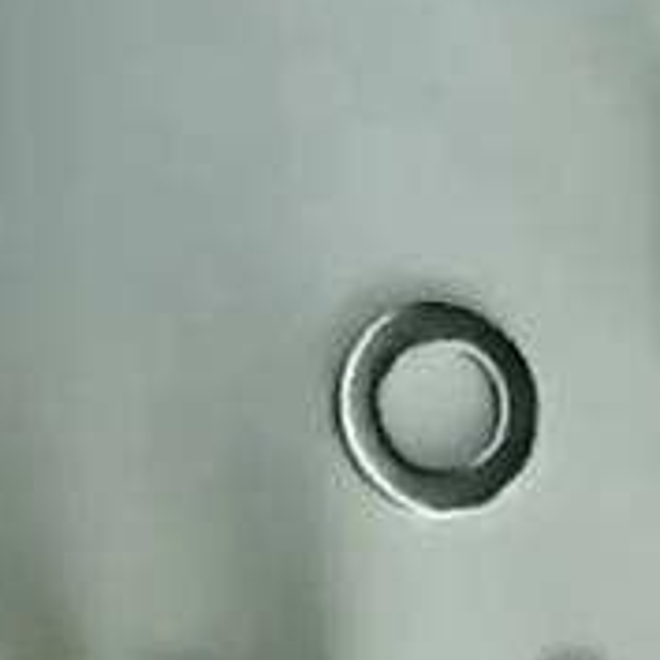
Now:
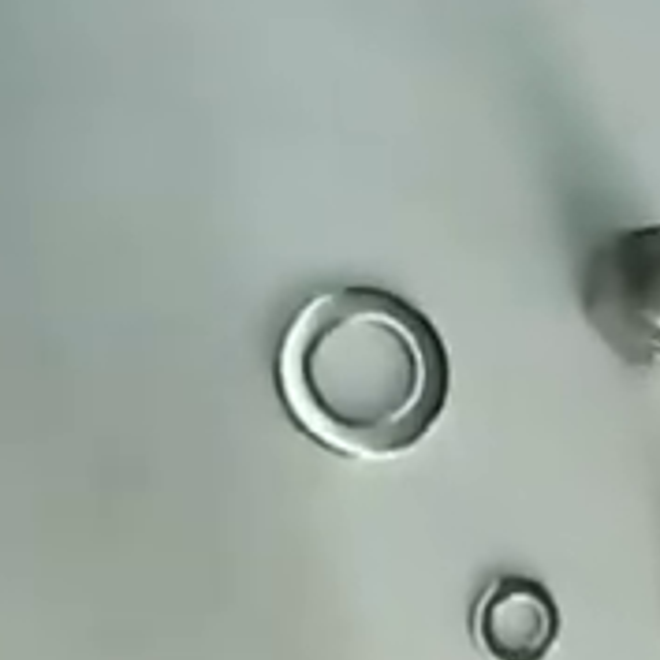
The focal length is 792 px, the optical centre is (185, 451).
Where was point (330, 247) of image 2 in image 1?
[411, 257]
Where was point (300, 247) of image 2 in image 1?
[378, 243]
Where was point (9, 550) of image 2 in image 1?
out of view
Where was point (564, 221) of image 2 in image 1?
out of view
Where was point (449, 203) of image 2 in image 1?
[554, 214]
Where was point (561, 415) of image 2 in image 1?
[651, 483]
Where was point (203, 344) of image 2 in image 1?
[250, 349]
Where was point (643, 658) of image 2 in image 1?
out of view
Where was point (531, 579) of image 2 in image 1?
out of view
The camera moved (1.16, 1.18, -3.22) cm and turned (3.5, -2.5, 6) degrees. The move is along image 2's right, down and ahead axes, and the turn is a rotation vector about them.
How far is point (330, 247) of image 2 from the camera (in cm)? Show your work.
Match in image 1: (411, 257)
Lens distortion: too large to triangulate
Depth ≈ 16.7 cm
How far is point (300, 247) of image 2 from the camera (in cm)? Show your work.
Match in image 1: (378, 243)
Lens distortion: too large to triangulate
Depth ≈ 16.7 cm
